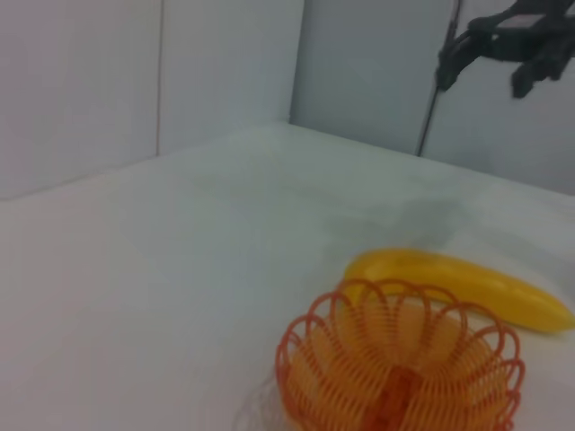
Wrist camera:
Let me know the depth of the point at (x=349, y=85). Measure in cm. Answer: 90.9 cm
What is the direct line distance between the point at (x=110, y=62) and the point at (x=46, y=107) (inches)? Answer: 3.5 in
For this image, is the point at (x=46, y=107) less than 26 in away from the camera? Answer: Yes
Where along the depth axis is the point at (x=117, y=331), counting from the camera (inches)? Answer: 14.3 in
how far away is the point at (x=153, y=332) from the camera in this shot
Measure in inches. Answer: 14.4 in
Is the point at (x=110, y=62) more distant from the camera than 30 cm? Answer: Yes
